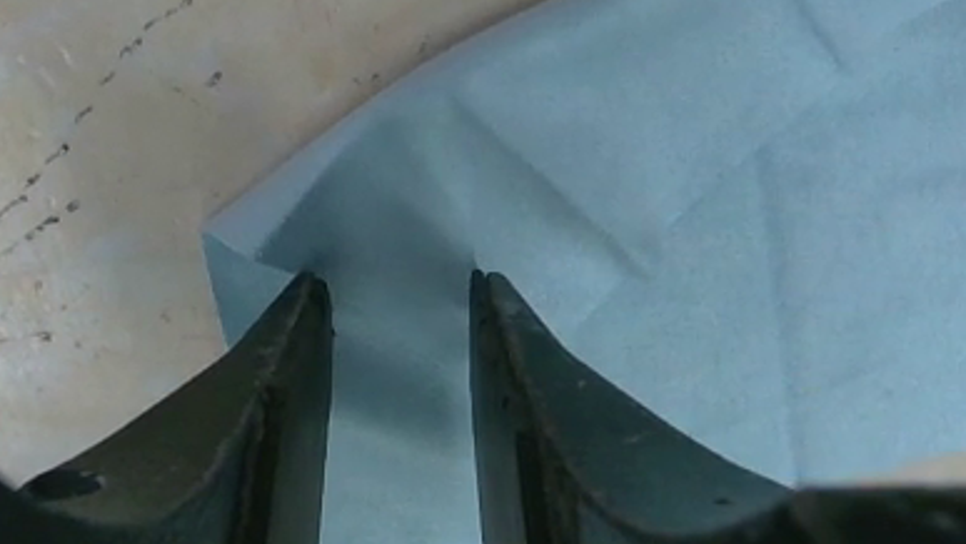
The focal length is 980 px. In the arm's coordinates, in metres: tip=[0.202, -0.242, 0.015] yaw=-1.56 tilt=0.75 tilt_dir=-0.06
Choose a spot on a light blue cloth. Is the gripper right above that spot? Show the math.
Light blue cloth: at (757, 160)
Where the gripper would land: (400, 296)
Error right in the image: about 0.056 m
Error up in the image: about 0.020 m
Image right, in the arm's axes = (cos(yaw), sin(yaw)) = (cos(-1.56), sin(-1.56)) = (0.011, -1.000)
Image up, in the arm's axes = (-sin(yaw), cos(yaw)) = (1.000, 0.011)
Move = error right * image right + error up * image up = 0.056 * (0.011, -1.000) + 0.020 * (1.000, 0.011) = (0.021, -0.056) m
Goal = tip + move = (0.202, -0.242) + (0.021, -0.056) = (0.223, -0.298) m
Length of the move = sqrt(0.021^2 + (-0.056)^2) = 0.060 m
Lined up (within 0.02 m)? 0.060 >= 0.02, so no
